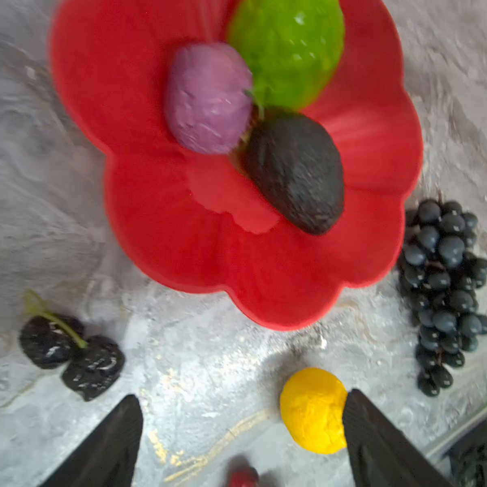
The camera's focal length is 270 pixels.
With the camera's leftward direction counted as positive, is the sideways correction the gripper needs to line up with the yellow lemon-like fruit located at <313, 396> negative or positive?
Options: positive | negative

negative

Hauling the dark avocado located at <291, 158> over to the wrinkled purple round fruit located at <207, 104>, which side of the dark avocado is the trailing side, left or right?
Options: right | left

right

If you cropped inward from the right edge of this photo, which would be cut off first, the dark avocado or the wrinkled purple round fruit located at <207, 104>?
Options: the wrinkled purple round fruit | the dark avocado

the dark avocado

After a vertical cut through the gripper's center, which piece, right or left, should I keep to hold on to the yellow lemon-like fruit located at <313, 396>?
Options: right | left

right

